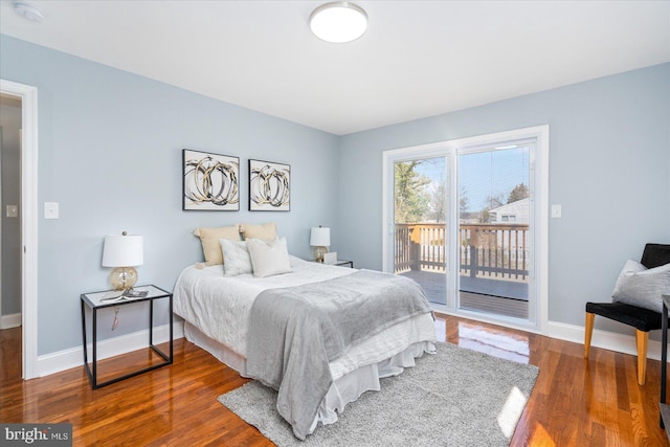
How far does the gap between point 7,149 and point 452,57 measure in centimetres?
452

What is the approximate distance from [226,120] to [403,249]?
2791mm

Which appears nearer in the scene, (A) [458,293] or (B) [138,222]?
(B) [138,222]

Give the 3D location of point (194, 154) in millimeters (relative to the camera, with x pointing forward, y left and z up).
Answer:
(3232, 1444, 709)

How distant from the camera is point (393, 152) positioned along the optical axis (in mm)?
4387

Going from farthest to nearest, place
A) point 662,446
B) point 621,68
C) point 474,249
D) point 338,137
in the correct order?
point 338,137, point 474,249, point 621,68, point 662,446

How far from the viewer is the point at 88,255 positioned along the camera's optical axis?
261 cm

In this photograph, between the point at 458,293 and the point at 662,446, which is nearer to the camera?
the point at 662,446

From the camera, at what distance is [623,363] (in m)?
2.58

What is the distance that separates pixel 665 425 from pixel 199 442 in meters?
2.43

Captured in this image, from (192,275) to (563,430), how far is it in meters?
2.98

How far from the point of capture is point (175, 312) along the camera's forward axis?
307 centimetres

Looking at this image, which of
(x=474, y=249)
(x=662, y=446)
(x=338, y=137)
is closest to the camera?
(x=662, y=446)

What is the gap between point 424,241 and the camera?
13.7 feet

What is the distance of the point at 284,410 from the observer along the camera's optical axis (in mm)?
1807

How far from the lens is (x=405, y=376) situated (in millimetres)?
2385

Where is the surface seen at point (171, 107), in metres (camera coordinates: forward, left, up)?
(3.10, 1.61, 1.14)

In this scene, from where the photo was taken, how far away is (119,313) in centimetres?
279

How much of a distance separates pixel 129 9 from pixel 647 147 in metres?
4.09

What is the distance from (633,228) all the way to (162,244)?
4321 mm

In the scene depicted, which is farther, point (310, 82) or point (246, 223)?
point (246, 223)

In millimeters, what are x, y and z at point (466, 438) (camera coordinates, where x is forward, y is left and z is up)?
(1721, -717, -1172)

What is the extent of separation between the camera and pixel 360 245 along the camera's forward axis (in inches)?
188
